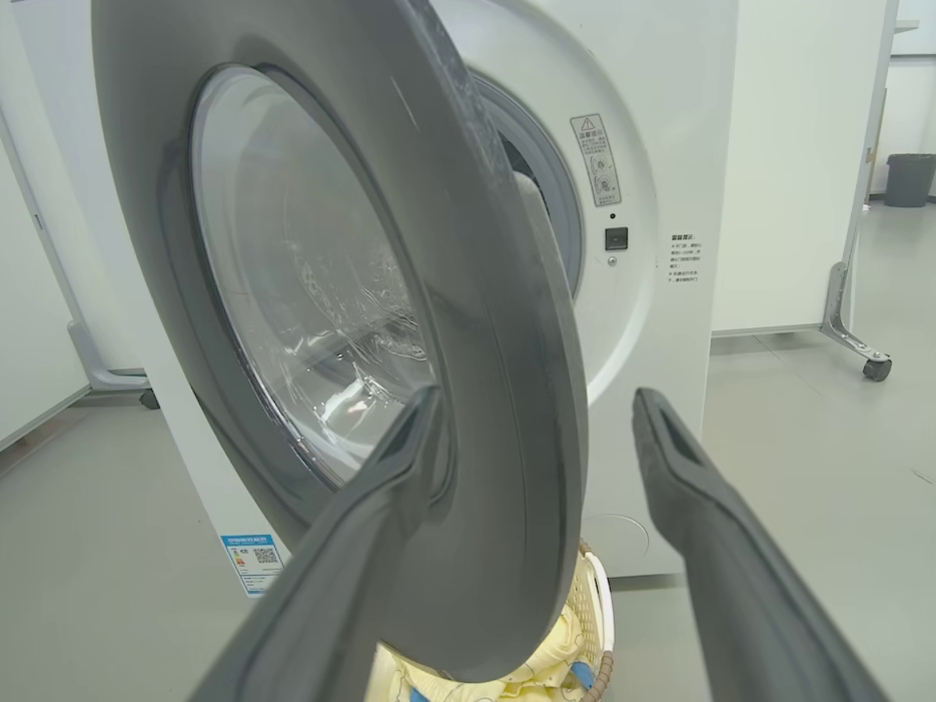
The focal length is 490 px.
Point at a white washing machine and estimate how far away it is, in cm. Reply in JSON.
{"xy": [597, 57], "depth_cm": 38.9}
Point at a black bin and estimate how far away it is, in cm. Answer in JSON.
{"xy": [912, 167], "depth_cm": 283.6}
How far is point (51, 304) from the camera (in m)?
1.055
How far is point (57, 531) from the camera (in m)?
0.788
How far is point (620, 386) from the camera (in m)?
0.503
